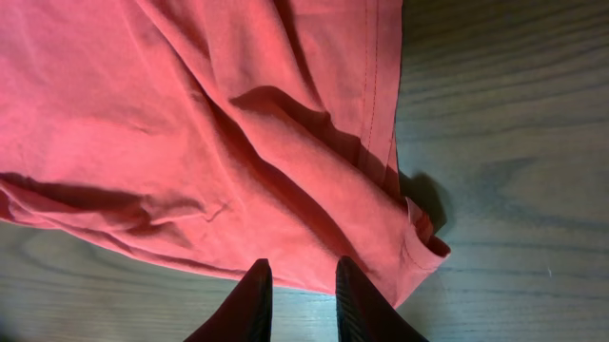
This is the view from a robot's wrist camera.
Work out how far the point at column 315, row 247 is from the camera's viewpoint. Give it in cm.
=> It's about 19.6 cm away.
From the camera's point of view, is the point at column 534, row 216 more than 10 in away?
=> No.
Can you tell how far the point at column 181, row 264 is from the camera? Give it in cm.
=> Roughly 24.5 cm.
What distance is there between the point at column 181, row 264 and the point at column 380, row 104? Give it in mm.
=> Around 194 mm.
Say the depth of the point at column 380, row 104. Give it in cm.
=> Looks like 17.4 cm.
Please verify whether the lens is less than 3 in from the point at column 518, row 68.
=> No.
